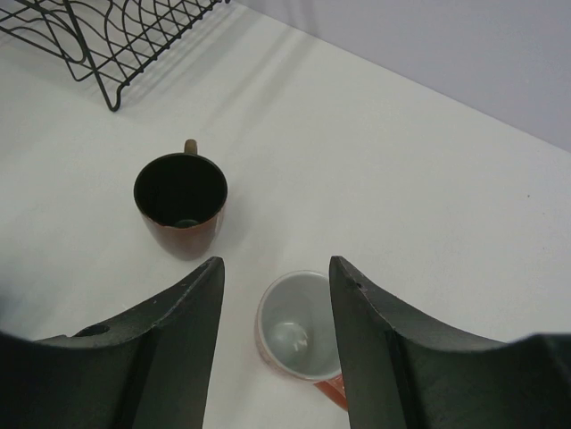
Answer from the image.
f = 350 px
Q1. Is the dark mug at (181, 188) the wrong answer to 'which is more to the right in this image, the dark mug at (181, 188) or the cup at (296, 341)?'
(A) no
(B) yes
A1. (B)

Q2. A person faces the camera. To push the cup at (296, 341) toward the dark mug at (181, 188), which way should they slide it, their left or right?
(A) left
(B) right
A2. (B)

